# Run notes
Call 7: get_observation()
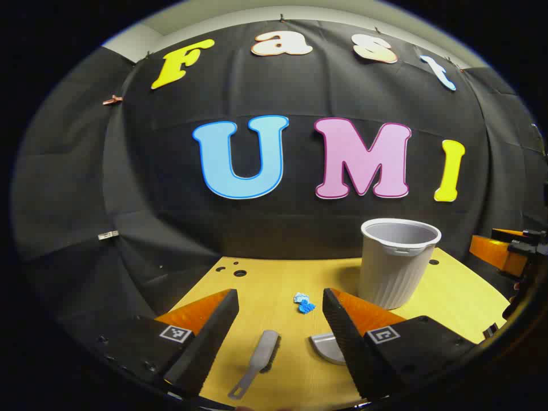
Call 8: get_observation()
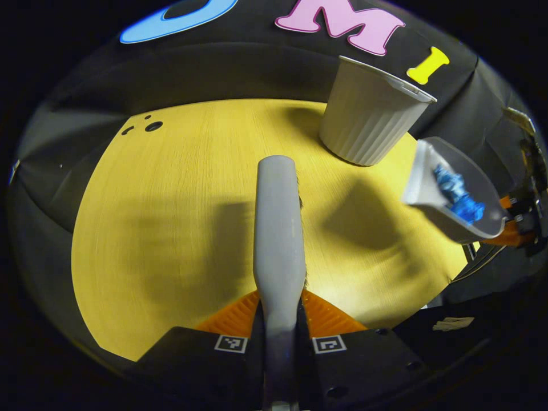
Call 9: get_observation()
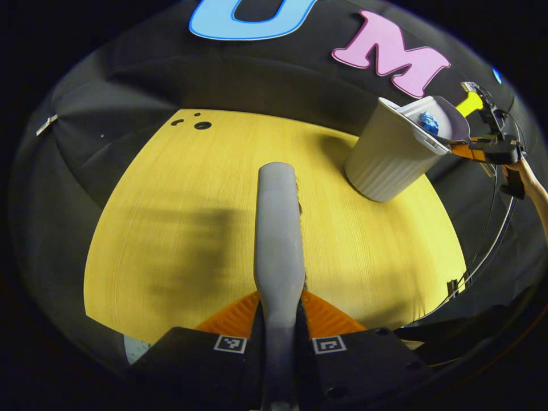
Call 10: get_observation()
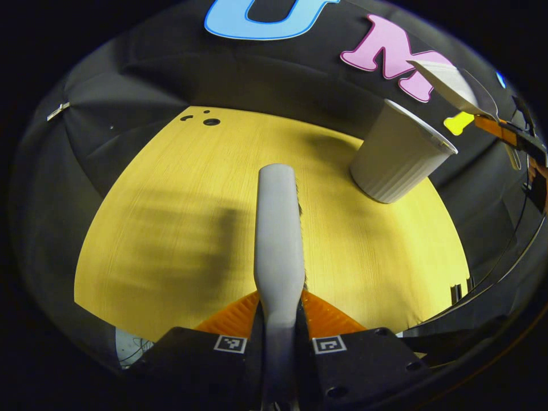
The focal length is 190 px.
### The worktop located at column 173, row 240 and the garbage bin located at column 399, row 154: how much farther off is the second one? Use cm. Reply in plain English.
5.7cm behind.

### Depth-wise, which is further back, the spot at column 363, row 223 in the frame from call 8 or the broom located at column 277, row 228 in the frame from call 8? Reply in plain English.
The spot at column 363, row 223 in the frame from call 8 is the more distant one.

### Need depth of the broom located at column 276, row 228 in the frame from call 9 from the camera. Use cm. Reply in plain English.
The depth is 12.4cm.

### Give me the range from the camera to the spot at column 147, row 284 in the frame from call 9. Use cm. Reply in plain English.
The spot at column 147, row 284 in the frame from call 9 sits about 20.3cm away.

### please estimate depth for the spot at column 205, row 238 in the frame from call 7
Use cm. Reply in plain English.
Maybe 76.3cm.

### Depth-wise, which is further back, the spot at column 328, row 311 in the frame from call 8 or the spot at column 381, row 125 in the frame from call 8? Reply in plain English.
My answer is the spot at column 381, row 125 in the frame from call 8.

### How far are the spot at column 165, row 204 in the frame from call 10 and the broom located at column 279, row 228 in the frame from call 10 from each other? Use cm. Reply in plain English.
Roughly 24.5cm in a straight line.

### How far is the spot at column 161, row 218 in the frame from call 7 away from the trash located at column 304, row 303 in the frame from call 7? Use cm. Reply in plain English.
About 73.4cm, straight-line.

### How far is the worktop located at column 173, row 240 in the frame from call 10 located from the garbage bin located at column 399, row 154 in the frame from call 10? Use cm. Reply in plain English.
Best guess: 45.2cm.

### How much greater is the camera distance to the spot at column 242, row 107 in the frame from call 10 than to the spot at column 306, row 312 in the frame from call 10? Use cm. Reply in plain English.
Roughly 43.5cm.

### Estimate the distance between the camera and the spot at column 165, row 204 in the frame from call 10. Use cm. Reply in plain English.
27.7cm, roughly.

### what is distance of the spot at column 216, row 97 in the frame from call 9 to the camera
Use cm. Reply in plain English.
I'd say 46.5cm.

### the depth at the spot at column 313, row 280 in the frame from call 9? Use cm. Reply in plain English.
That's 26.7cm.

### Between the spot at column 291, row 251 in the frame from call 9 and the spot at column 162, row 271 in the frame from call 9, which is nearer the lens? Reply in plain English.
That's the spot at column 291, row 251 in the frame from call 9.

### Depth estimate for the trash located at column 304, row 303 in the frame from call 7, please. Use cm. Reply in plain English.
I'd estimate 45.4cm.

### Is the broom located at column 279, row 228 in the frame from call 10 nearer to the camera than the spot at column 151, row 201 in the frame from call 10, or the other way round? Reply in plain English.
The broom located at column 279, row 228 in the frame from call 10, by the look of it.

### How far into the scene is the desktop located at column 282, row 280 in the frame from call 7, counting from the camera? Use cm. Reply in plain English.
About 63.4cm from the camera.

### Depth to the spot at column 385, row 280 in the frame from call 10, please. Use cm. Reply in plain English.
I'd say 26.7cm.

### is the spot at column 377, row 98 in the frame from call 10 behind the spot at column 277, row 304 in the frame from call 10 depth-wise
Yes.

